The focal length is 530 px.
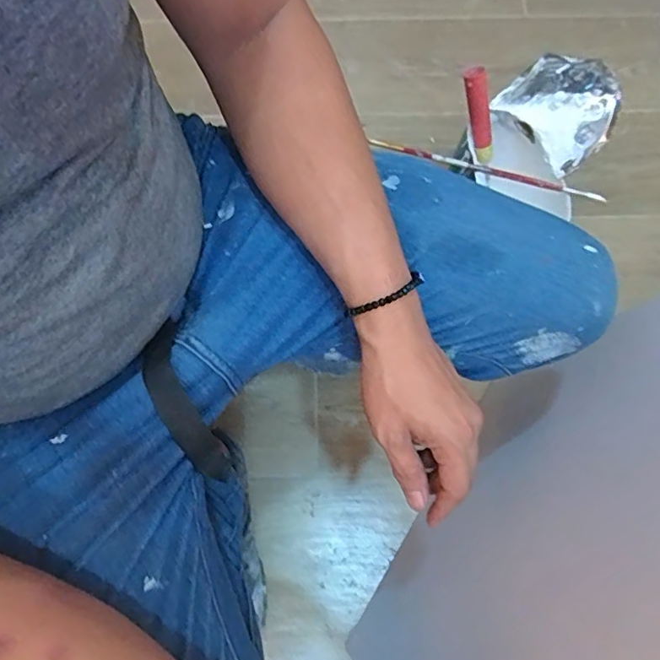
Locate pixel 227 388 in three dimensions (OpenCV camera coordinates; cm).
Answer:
(-8.0, 4.6, 40.2)

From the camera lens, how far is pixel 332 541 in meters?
0.73

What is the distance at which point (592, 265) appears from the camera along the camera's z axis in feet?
1.42

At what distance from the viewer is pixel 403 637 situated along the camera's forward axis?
1.934 ft

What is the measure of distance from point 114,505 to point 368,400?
7.51 inches

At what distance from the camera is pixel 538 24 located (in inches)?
39.40

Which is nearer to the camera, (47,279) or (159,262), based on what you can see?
(47,279)

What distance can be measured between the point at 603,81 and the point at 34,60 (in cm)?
62.2

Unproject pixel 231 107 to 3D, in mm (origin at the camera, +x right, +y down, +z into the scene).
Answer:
(-72, -160, 388)

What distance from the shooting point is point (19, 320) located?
27.9 centimetres

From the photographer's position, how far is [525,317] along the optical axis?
1.406ft

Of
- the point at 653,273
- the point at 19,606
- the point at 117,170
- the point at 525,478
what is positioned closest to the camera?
the point at 19,606

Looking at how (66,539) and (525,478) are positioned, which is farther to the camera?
(525,478)

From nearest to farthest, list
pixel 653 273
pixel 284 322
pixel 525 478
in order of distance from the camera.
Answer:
pixel 284 322 < pixel 525 478 < pixel 653 273

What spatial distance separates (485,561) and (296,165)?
496 millimetres

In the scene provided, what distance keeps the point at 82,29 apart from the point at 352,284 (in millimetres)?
219

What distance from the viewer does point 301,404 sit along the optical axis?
780 millimetres

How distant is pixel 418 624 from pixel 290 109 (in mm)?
557

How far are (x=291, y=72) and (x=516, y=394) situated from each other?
46.6cm

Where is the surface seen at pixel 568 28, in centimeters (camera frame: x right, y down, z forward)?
(42.8, -54.2, 101.1)

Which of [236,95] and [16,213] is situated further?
[236,95]

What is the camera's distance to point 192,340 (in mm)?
386

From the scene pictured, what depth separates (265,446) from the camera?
756 mm
